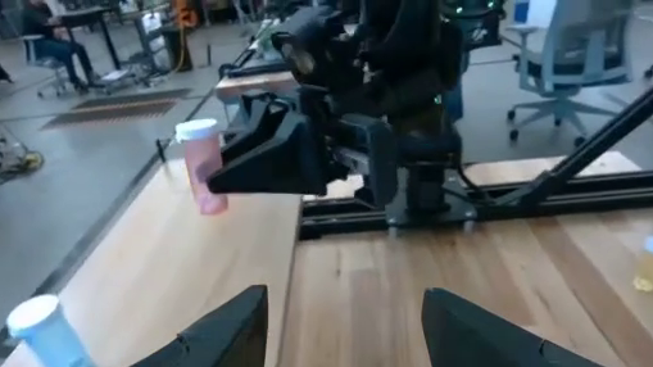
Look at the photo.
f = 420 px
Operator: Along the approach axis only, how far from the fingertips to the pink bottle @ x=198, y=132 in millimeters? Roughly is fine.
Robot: 172
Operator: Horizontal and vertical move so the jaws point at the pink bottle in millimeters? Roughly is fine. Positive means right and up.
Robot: -85, +26
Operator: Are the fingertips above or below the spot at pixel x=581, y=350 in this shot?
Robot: above
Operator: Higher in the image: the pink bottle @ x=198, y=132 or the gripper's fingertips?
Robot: the pink bottle @ x=198, y=132
